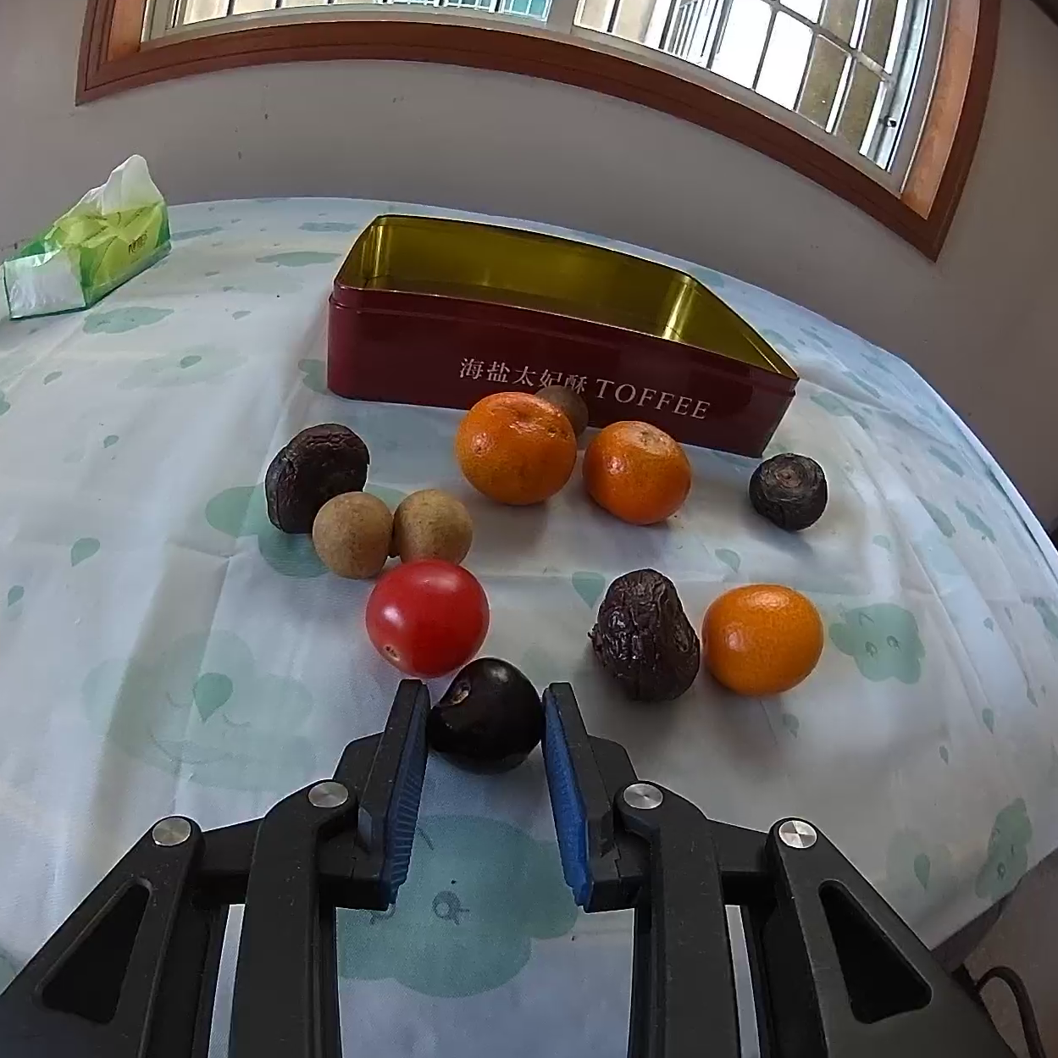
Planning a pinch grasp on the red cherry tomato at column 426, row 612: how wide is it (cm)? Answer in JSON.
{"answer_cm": 3.0}

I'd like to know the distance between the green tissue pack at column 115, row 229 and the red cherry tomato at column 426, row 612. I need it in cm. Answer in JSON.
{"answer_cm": 40.3}

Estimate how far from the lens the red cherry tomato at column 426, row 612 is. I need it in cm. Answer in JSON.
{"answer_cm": 12.2}

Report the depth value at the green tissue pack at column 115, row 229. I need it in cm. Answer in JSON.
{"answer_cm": 26.3}

